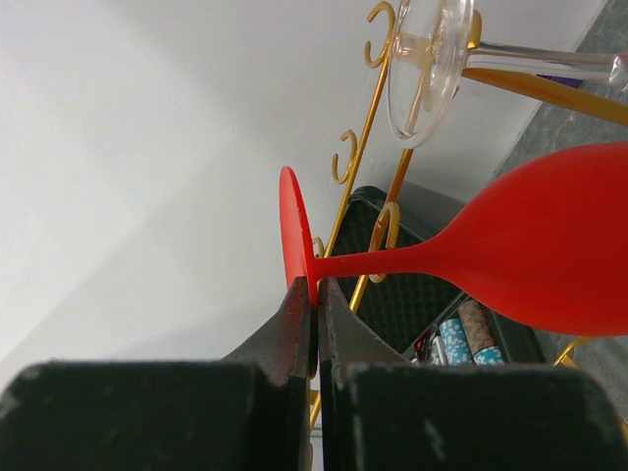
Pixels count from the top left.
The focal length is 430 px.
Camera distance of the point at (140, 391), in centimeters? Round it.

3 centimeters.

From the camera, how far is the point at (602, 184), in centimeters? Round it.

Looks like 14 centimeters.

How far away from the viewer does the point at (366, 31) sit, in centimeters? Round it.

I'd say 53 centimeters.

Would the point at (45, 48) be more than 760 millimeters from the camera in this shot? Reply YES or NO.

NO.

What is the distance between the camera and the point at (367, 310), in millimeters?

The depth is 735 millimeters.

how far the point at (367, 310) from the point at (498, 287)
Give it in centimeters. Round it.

Estimated: 60 centimeters.

